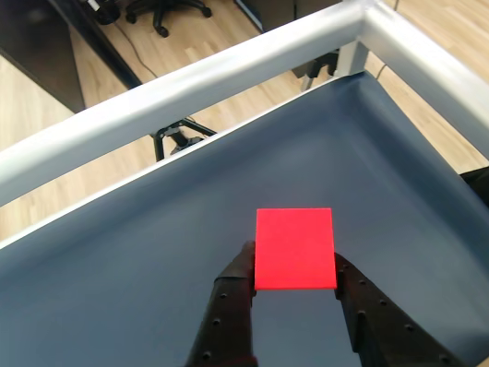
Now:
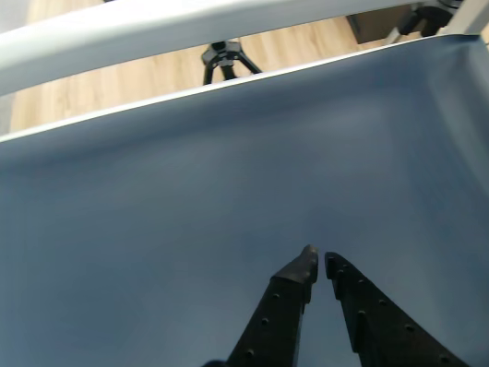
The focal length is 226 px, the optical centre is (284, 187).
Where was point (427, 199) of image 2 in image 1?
[360, 227]
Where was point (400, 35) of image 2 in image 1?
[311, 79]
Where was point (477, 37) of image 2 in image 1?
[363, 73]
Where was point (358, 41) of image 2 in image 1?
[297, 80]
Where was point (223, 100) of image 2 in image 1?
[157, 190]
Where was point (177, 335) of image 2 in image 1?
out of view
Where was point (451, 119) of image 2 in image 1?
[361, 149]
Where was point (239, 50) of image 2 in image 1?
[183, 124]
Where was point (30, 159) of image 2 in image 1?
out of view
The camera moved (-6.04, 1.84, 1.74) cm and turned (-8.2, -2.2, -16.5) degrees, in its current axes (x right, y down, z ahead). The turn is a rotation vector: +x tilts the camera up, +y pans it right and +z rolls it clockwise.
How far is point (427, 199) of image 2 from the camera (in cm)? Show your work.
In image 1: (360, 227)
Lens distortion: small
Corrected for the turn = (360, 227) rotated by (8.2, 2.2, 16.5) degrees = (358, 216)
Disparity in x = 358 − 427 = -69 px
Pixels from centre = 358 − 284 = 74 px
Depth = (focal length × move right − pixels from centre × move ahead) / disparity = (226 × (-6.04) − 74 × 1.74) / (-69) = (-1365.04 − 128.76) / (-69) = -1493.8 / (-69) = 21.6 cm
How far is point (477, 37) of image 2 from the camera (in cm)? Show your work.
In image 1: (363, 73)
Lens distortion: small
Corrected for the turn = (363, 73) rotated by (8.2, 2.2, 16.5) degrees = (417, 59)
Disparity in x = 417 − 477 = -60 px
Pixels from centre = 417 − 284 = 133 px
Depth = (focal length × move right − pixels from centre × move ahead) / disparity = (226 × (-6.04) − 133 × 1.74) / (-60) = (-1365.04 − 231.42) / (-60) = -1596.46 / (-60) = 26.6 cm
